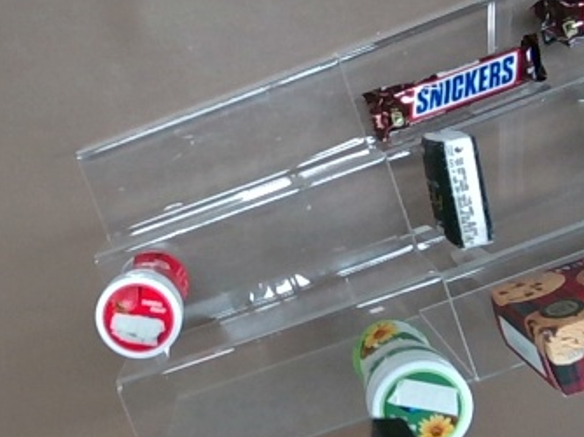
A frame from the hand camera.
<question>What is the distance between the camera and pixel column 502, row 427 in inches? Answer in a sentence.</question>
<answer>Pixel column 502, row 427 has a depth from the camera of 24.0 inches.</answer>
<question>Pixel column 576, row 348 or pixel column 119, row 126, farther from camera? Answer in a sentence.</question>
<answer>In this photo, of pixel column 576, row 348 and pixel column 119, row 126, the more distant one is pixel column 119, row 126.</answer>
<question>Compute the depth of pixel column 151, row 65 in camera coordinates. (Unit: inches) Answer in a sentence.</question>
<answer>In camera coordinates, pixel column 151, row 65 has a depth of 21.4 inches.</answer>
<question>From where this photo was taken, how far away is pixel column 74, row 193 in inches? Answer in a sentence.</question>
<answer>Pixel column 74, row 193 has a depth from the camera of 22.0 inches.</answer>
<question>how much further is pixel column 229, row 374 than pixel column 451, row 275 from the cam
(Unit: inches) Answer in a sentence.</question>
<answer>Pixel column 229, row 374 is farther from the camera than pixel column 451, row 275 by 3.8 inches.</answer>
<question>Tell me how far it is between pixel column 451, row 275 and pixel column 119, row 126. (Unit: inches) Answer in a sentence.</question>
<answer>The actual distance between pixel column 451, row 275 and pixel column 119, row 126 is close to 11.0 inches.</answer>
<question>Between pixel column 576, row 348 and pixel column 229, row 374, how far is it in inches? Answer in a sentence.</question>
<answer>A string stretched from pixel column 229, row 374 to pixel column 576, row 348 would measure 11.5 inches.</answer>
